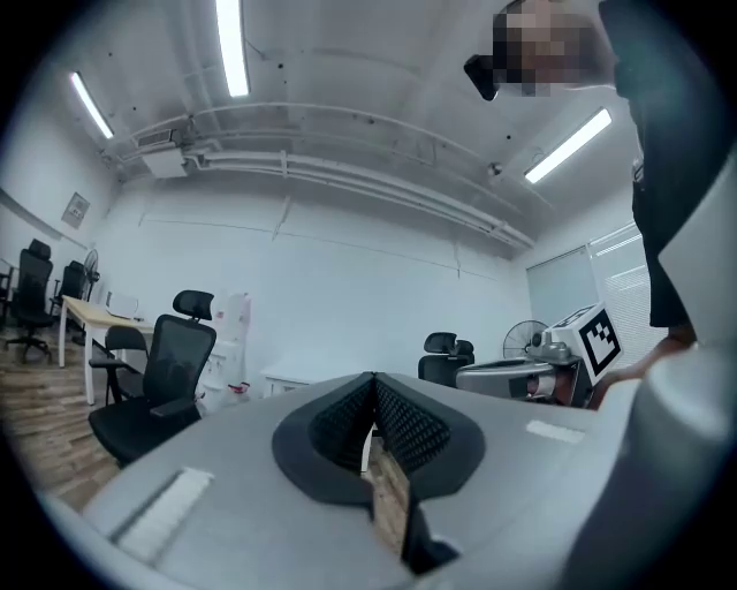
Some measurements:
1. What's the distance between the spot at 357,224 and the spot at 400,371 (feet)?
5.8 ft.
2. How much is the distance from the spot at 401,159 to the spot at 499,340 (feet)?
9.7 ft.
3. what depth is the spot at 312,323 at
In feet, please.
5.5 ft.
